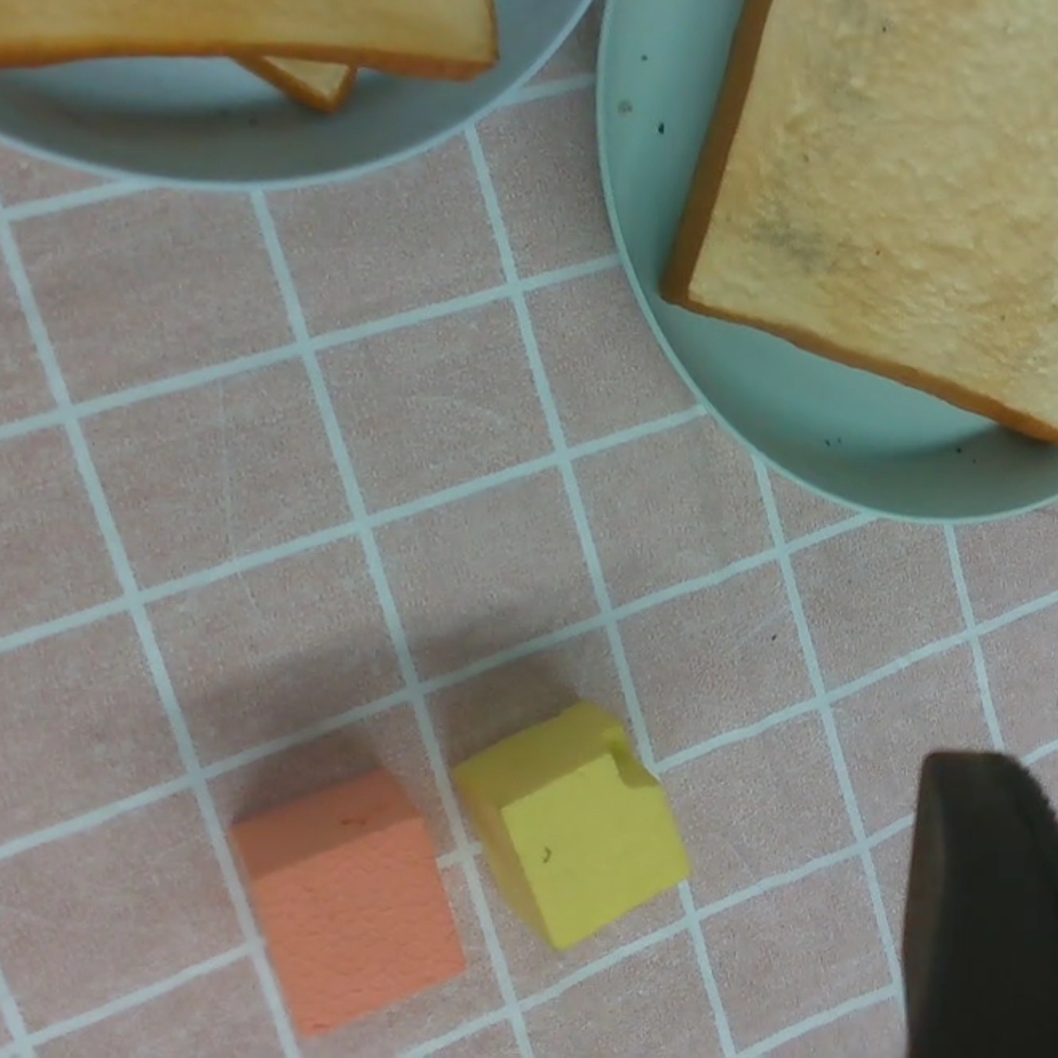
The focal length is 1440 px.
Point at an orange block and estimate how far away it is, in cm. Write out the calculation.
Position in the image: (337, 852)
Edge pixels: (264, 933), (436, 868)
Size in pixels = √((436 - 264)² + (933 - 868)²) = 184 px
Real size ≈ 3.5 cm
Depth = focal length · real size / size in pixels = 1440 · 3.5 / 184 = 27.4 cm
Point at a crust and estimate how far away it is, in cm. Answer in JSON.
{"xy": [323, 101], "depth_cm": 29.4}
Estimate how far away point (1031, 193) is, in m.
0.357
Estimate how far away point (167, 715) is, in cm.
30.5
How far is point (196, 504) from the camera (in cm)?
30.4
